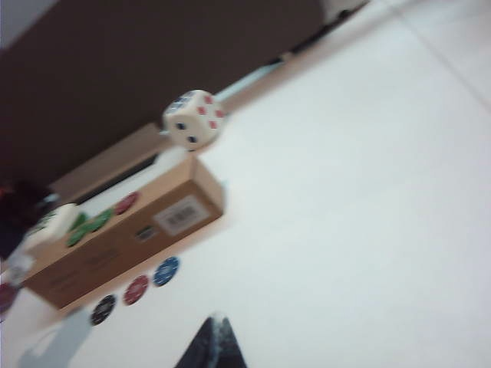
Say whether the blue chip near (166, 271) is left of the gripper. Yep.
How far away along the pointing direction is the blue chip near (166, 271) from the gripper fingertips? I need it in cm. 24
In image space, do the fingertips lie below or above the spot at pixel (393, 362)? Above.
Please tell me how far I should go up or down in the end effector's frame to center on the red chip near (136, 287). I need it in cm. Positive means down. 25
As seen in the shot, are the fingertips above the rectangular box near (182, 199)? Nope.
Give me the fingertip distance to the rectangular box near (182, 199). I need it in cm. 33
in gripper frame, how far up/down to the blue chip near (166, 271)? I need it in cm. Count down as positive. 23
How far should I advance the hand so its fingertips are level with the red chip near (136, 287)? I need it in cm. 23
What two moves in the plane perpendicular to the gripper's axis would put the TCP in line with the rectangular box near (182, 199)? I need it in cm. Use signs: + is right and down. -8, 16
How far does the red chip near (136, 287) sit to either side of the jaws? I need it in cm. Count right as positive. -13
